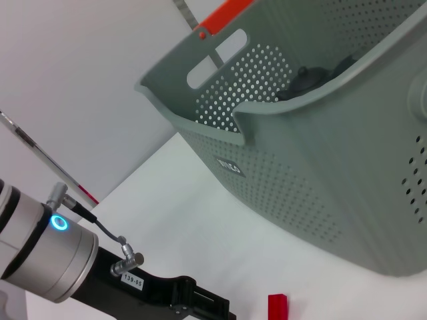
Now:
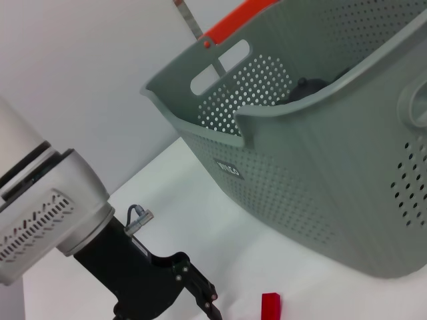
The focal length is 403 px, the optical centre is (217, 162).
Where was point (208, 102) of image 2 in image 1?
[206, 95]
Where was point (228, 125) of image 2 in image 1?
[227, 119]
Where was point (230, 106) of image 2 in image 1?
[229, 99]
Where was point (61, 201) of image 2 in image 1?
moved
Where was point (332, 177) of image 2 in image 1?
[339, 176]
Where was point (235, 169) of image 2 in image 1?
[236, 167]
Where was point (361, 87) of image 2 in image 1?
[369, 79]
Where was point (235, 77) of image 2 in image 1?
[232, 68]
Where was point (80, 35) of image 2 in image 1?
[72, 29]
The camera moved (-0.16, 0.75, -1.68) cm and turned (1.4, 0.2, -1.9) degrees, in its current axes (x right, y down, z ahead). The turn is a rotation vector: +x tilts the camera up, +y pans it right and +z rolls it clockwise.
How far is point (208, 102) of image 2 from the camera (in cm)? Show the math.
In image 1: (206, 95)
Lens distortion: small
Without the rotation = (206, 95) rotated by (-1.4, -0.2, 1.9) degrees = (207, 105)
Disparity in y = 105 − 102 = 3 px, too small to triangulate
Estimated depth ≈ 58.6 cm
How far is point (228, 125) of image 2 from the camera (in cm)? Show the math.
In image 1: (227, 119)
Lens distortion: small
Without the rotation = (227, 119) rotated by (-1.4, -0.2, 1.9) degrees = (227, 129)
Disparity in y = 129 − 125 = 4 px, too small to triangulate
Estimated depth ≈ 60.4 cm
